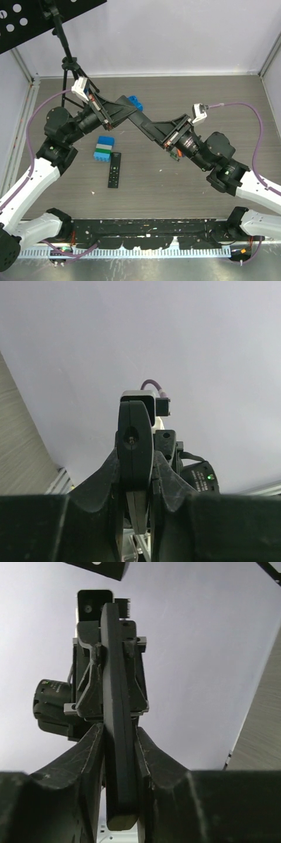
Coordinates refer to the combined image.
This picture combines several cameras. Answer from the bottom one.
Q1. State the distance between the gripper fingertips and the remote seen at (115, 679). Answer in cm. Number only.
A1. 3.1

